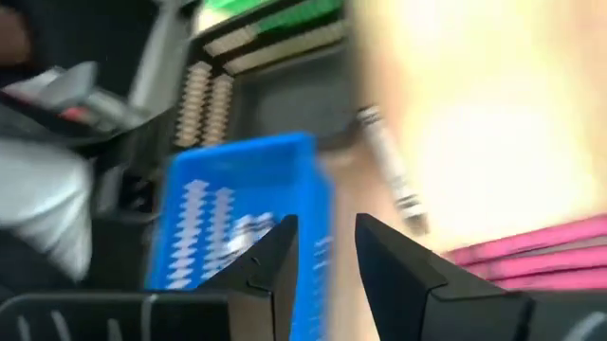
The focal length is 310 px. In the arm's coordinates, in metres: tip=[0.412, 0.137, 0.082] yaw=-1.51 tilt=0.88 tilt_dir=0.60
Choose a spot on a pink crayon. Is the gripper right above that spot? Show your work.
Pink crayon: at (586, 228)
Going straight down, the gripper lands at: (398, 249)
Error right in the image ~ 0.084 m
Error up in the image ~ 0.003 m
Image right, in the arm's axes = (cos(yaw), sin(yaw)) = (cos(-1.51), sin(-1.51)) = (0.061, -0.998)
Image up, in the arm's axes = (-sin(yaw), cos(yaw)) = (0.998, 0.061)
Move = error right * image right + error up * image up = 0.084 * (0.061, -0.998) + 0.003 * (0.998, 0.061) = (0.008, -0.084) m
Target = tip + move = (0.412, 0.137) + (0.008, -0.084) = (0.420, 0.053) m
Distance to move = sqrt(0.008**2 + (-0.084)**2) = 0.084 m
Lined up (within 0.02 m)? 0.084 >= 0.02, so no
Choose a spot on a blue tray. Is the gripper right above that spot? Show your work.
Blue tray: at (256, 176)
Going straight down, the gripper lands at: (398, 249)
Error right in the image ~ -0.090 m
Error up in the image ~ 0.056 m
Image right, in the arm's axes = (cos(yaw), sin(yaw)) = (cos(-1.51), sin(-1.51)) = (0.061, -0.998)
Image up, in the arm's axes = (-sin(yaw), cos(yaw)) = (0.998, 0.061)
Move = error right * image right + error up * image up = -0.090 * (0.061, -0.998) + 0.056 * (0.998, 0.061) = (0.050, 0.093) m
Target = tip + move = (0.412, 0.137) + (0.050, 0.093) = (0.462, 0.230) m
Distance to move = sqrt(0.050**2 + 0.093**2) = 0.106 m
Lined up (within 0.02 m)? 0.106 >= 0.02, so no
